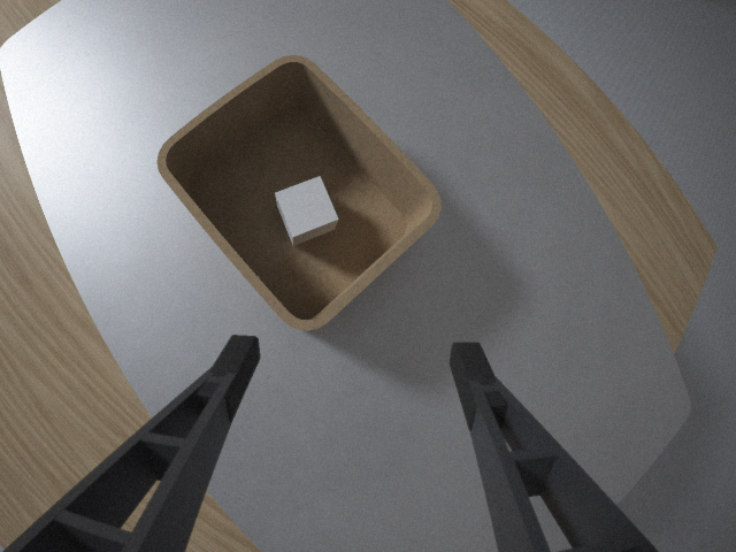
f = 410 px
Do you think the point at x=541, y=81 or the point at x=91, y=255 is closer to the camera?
the point at x=91, y=255

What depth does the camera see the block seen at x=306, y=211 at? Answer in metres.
approx. 0.231 m

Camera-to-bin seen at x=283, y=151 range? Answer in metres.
approx. 0.261 m

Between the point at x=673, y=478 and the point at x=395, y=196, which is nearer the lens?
the point at x=395, y=196

